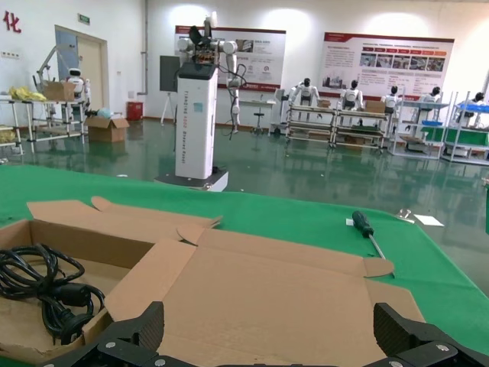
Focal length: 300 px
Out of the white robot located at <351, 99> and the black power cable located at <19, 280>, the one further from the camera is the white robot.
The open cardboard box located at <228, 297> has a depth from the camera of 13.2 inches.
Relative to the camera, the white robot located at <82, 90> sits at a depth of 196.6 inches.
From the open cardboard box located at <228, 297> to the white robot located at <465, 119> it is 245.9 inches.
